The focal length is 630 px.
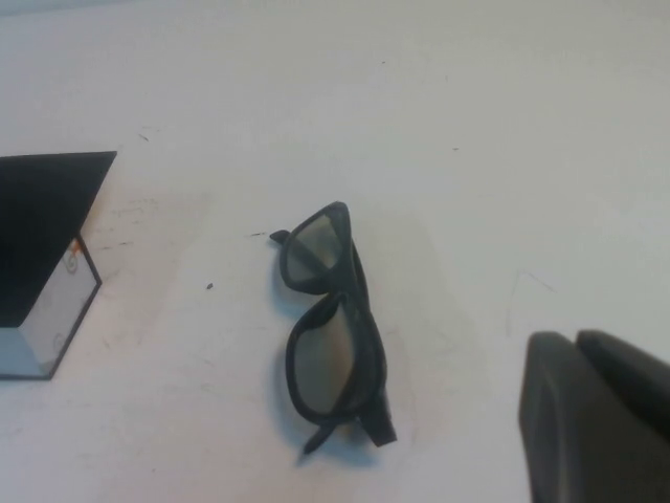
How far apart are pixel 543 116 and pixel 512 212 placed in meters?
0.113

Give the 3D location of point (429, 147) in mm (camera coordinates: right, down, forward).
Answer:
(65, -79, 427)

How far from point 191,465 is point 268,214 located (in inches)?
6.69

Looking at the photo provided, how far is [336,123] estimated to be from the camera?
0.463m

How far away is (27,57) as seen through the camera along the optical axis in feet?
1.987

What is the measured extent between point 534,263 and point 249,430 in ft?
0.544

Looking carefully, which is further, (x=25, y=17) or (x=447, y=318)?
(x=25, y=17)

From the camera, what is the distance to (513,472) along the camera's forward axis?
0.241 meters

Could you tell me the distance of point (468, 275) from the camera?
0.327 meters

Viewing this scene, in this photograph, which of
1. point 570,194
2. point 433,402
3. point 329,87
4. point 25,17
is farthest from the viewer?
point 25,17

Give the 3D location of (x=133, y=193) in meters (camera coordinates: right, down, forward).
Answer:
(-0.132, -0.047, 0.421)

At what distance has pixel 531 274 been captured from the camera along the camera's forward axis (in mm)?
322

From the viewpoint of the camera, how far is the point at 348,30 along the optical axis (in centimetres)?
58.7

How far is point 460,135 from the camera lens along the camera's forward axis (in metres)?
0.433

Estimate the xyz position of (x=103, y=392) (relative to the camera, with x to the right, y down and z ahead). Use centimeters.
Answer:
(-10.7, 5.9, 29.8)

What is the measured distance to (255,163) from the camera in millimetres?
432

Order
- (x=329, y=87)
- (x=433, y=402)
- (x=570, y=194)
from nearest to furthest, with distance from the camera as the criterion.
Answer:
(x=433, y=402), (x=570, y=194), (x=329, y=87)

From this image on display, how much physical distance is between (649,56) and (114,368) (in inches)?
17.54

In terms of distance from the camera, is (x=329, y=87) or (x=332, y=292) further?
(x=329, y=87)

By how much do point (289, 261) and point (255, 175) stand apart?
9.7 cm

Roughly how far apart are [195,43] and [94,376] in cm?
38.8

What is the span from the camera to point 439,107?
46.7 centimetres

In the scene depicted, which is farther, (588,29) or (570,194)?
(588,29)
